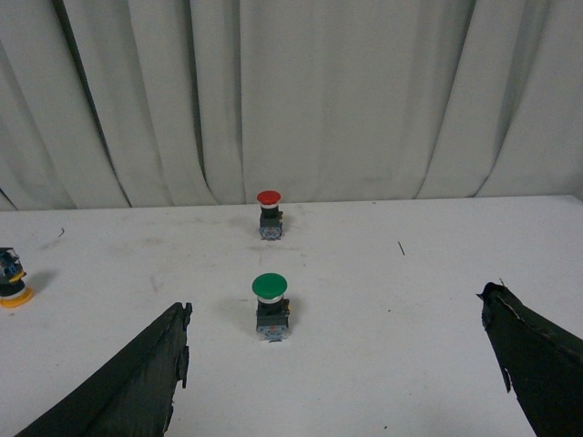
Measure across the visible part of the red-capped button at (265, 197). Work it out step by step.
True size ≈ 3.7 cm
Endpoints: (257, 197), (281, 197)
Size in the image = 281 - 257 = 24 px
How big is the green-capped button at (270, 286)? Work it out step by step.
True size ≈ 3.6 cm
Endpoints: (252, 286), (286, 286)
Size in the image = 286 - 252 = 34 px
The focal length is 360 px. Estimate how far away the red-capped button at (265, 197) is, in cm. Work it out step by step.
Distance from the camera = focal length · true size / size in the image = 360 · 3.7 / 24 = 55.5 cm
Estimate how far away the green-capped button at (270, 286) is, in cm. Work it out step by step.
Distance from the camera = focal length · true size / size in the image = 360 · 3.6 / 34 = 38.1 cm
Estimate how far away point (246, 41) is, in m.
0.52
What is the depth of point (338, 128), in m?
0.61
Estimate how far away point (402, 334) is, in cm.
42.4
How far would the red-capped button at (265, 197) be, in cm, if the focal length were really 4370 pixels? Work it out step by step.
Distance from the camera = focal length · true size / size in the image = 4370 · 3.7 / 24 = 673.7 cm
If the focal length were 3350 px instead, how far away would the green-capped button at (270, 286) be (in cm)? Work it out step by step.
Distance from the camera = focal length · true size / size in the image = 3350 · 3.6 / 34 = 354.7 cm
